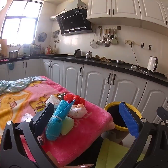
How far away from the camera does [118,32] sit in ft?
3.593

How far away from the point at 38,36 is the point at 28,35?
324mm

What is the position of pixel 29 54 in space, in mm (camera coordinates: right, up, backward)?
(-1518, 809, -1714)

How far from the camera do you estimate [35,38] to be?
170.3 cm

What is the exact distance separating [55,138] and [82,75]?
3.040 feet

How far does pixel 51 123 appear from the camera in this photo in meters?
0.210

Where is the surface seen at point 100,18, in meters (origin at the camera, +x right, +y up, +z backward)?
(0.268, 1.058, -0.938)

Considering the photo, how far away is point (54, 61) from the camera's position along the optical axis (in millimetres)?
1372

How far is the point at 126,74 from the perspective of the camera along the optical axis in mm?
741

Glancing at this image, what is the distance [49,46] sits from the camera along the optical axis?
2036 millimetres

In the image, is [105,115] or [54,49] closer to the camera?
[105,115]

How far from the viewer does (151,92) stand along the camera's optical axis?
615 mm

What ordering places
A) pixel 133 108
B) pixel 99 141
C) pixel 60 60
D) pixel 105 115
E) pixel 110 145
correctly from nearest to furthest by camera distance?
pixel 110 145 → pixel 99 141 → pixel 105 115 → pixel 133 108 → pixel 60 60

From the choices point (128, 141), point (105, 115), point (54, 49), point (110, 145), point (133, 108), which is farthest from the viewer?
point (54, 49)

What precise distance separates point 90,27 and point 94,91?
1.204 metres

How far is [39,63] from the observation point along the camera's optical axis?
164.0 centimetres

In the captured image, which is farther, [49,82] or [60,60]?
[60,60]

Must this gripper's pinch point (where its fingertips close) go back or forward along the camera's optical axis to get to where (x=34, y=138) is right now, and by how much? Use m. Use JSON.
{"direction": "back", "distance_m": 0.086}

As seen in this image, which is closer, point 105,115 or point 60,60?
point 105,115

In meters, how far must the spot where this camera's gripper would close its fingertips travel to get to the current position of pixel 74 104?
0.273

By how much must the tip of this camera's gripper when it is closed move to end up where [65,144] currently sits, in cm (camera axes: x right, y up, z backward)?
(-6.3, -16.5, -6.8)

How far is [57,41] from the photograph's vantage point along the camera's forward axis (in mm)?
1981

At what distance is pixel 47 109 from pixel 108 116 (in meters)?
0.334

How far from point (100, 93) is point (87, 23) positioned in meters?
1.301

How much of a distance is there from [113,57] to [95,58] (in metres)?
0.335

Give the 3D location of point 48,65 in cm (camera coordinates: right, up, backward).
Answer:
(-73.4, 39.0, -149.8)

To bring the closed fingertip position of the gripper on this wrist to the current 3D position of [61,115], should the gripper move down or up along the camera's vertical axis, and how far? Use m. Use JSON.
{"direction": "down", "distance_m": 0.069}
